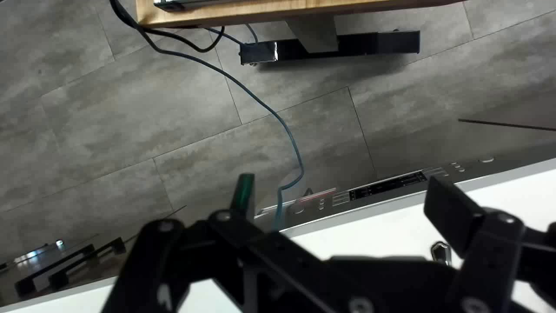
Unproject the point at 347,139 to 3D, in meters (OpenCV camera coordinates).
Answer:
(0.264, -0.070, 1.252)

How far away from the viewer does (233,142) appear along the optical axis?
4.491ft

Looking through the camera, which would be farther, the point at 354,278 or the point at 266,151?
the point at 266,151

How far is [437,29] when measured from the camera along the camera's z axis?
1.131 meters

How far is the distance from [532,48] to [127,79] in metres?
1.583

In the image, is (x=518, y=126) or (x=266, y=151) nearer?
(x=518, y=126)

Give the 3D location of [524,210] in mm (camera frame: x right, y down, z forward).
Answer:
(296, 64, 386)

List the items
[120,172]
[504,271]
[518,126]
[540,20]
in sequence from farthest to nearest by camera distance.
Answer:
1. [120,172]
2. [540,20]
3. [518,126]
4. [504,271]

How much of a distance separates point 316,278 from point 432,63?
1.256 meters

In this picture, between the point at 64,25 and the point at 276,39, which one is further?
the point at 64,25

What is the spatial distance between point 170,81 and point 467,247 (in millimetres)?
1434

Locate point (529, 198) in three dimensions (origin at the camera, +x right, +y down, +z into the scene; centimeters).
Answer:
(29.9, 4.8, 38.2)

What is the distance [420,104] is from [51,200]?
1798mm

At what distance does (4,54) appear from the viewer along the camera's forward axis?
5.150 ft

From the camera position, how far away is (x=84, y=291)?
1.847ft

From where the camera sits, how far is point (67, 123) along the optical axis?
1548 mm

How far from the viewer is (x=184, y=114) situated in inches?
55.25

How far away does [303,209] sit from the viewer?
21.36 inches

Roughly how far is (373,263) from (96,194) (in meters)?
1.748

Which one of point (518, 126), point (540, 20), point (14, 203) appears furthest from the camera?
point (14, 203)

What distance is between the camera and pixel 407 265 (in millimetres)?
93

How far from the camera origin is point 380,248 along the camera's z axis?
1.412 feet

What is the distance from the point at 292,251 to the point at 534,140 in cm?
64.2
